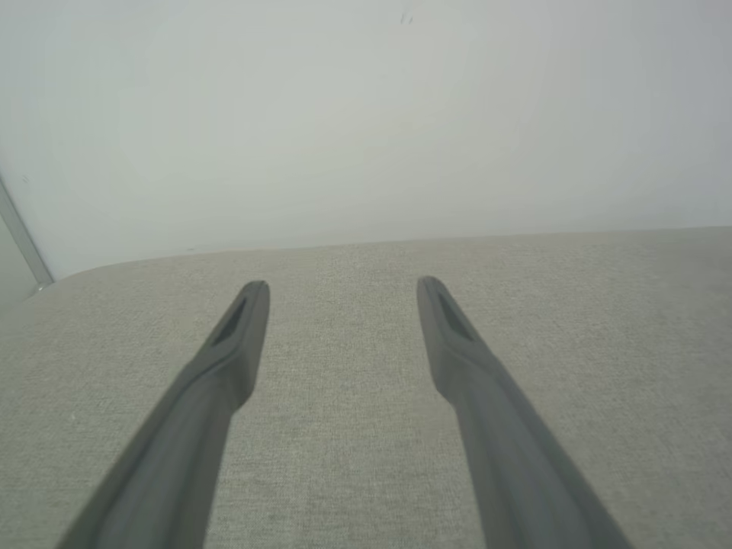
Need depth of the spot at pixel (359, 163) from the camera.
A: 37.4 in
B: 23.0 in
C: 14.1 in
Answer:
B
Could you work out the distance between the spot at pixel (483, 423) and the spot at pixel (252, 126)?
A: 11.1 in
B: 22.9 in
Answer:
B
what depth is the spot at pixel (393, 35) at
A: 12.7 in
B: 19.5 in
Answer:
B
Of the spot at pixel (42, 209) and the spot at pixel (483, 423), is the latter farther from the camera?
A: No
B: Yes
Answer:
A
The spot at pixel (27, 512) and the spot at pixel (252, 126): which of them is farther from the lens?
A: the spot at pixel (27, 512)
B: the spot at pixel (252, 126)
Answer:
B
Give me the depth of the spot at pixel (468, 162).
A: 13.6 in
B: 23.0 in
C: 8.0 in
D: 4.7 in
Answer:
B
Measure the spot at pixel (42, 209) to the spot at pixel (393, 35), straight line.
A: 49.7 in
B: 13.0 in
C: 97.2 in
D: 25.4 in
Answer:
D
